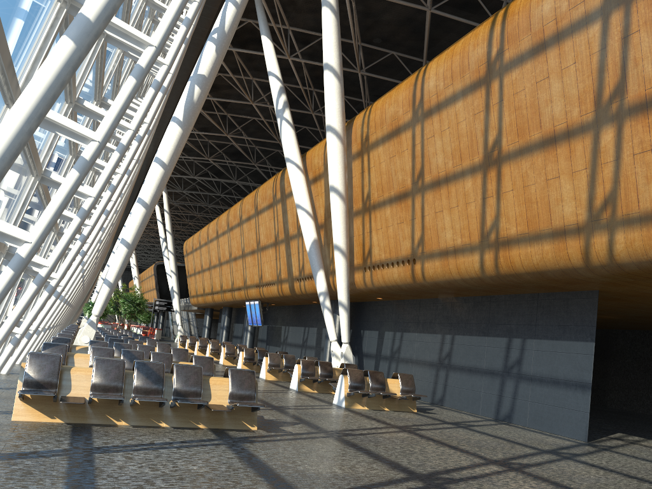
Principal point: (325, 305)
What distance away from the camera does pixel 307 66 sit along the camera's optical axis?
33.4 meters

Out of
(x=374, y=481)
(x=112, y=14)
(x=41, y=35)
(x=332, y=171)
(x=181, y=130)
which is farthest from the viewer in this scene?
(x=332, y=171)

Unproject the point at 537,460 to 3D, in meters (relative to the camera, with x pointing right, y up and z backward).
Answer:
(3.17, -2.32, -8.43)

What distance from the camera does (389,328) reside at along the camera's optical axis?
1867 centimetres

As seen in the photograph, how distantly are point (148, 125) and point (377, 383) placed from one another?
7.29 meters

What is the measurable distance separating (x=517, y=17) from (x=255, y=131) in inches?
1468

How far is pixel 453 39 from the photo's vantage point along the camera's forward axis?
29593mm

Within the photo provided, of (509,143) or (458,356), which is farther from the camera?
(458,356)

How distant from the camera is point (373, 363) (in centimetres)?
1942

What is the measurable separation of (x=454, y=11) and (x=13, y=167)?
26.3m

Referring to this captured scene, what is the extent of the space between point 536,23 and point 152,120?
282 inches

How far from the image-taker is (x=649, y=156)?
26.8 feet

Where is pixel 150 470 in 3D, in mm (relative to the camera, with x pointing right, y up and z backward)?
(-1699, -1602, -5438)

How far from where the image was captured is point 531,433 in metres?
11.5

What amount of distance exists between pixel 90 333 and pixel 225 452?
31.6 feet

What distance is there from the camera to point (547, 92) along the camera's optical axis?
31.8ft

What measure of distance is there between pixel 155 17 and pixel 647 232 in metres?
11.7

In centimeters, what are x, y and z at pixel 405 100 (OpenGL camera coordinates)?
(193, 500, -1368)

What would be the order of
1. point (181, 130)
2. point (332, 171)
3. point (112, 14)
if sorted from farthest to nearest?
1. point (332, 171)
2. point (181, 130)
3. point (112, 14)

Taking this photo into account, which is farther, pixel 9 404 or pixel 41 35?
pixel 9 404

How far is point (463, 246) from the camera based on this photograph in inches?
484

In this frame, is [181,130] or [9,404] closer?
[9,404]

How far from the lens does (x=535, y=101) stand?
9973mm
